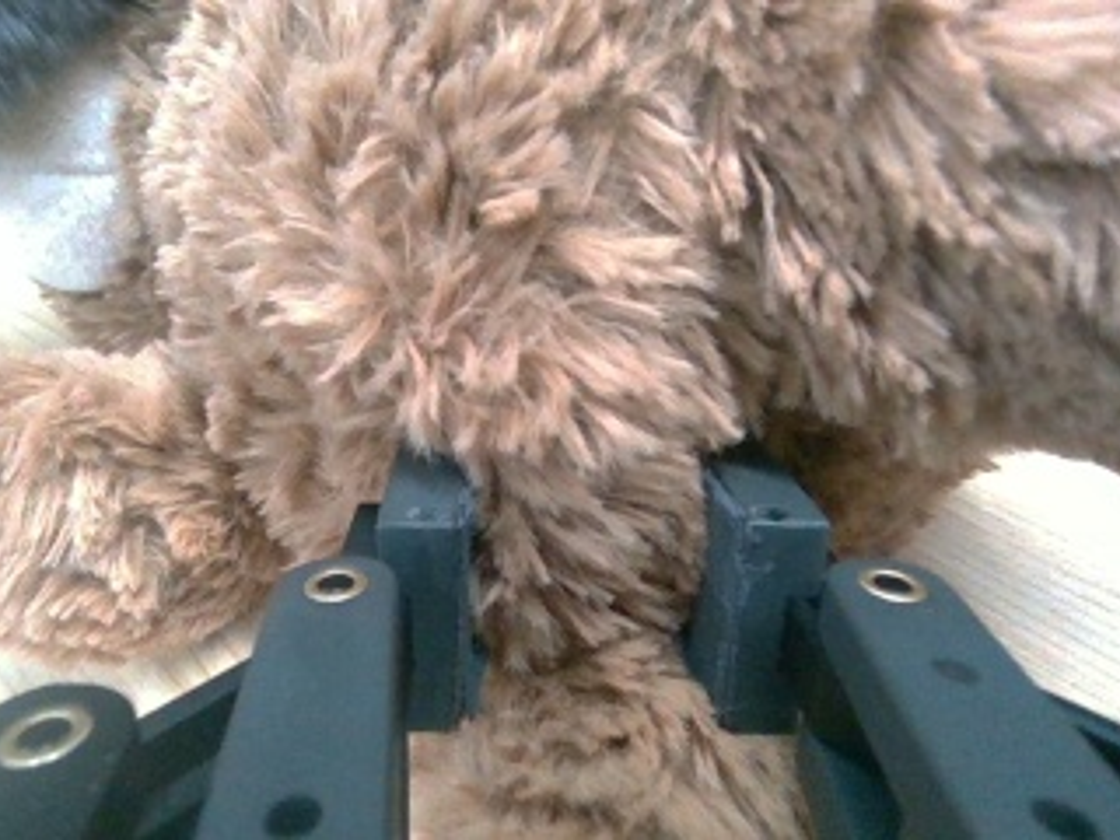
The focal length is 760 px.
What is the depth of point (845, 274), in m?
0.071
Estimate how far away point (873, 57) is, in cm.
6.5
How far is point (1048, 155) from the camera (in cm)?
6.2
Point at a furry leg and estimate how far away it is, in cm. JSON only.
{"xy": [68, 491], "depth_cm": 13.5}
